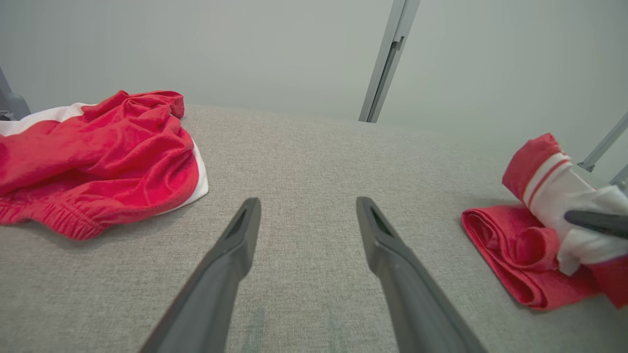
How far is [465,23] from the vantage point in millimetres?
640

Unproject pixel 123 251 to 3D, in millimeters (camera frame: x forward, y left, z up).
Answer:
(165, 135, -45)

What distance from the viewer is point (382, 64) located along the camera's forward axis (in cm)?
68.5

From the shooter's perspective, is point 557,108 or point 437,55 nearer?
point 437,55

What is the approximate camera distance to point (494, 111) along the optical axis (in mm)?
811

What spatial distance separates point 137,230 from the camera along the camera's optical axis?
179mm

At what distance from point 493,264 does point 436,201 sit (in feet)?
0.28

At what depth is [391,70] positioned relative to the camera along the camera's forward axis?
2.311 ft

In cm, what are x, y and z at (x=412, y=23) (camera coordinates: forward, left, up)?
(63.3, -26.5, 44.6)

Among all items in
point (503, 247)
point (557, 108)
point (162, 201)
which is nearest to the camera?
point (162, 201)

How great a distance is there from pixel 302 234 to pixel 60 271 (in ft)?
0.55

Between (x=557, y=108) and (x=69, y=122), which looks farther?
(x=557, y=108)

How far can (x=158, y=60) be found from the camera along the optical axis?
607 millimetres

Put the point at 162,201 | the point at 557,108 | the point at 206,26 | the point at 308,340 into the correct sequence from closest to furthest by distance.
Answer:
1. the point at 308,340
2. the point at 162,201
3. the point at 206,26
4. the point at 557,108

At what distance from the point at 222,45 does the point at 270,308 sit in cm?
66.9

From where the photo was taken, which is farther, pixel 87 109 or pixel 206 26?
pixel 206 26

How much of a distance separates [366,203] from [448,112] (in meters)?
0.86

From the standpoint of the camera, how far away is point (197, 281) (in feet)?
0.21

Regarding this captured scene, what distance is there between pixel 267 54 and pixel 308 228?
590 mm

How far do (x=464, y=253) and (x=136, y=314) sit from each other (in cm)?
25.7

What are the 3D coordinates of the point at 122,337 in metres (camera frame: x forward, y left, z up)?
(0.130, 0.109, -0.085)

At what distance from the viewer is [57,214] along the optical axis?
0.14 meters

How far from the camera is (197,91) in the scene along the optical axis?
2.190ft
